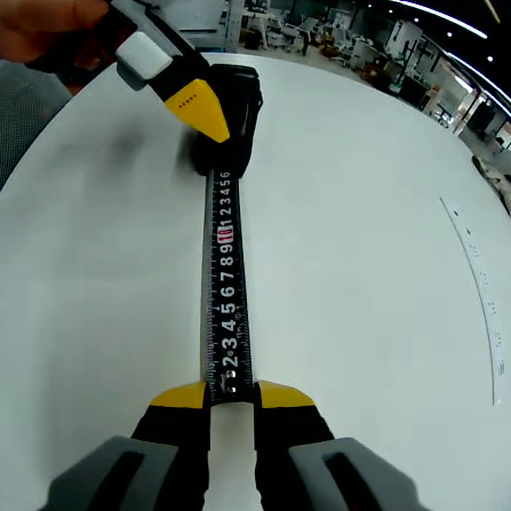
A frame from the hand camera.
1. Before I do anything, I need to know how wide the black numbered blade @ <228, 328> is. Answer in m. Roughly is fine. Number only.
0.02
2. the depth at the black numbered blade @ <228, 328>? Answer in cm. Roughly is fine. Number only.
13
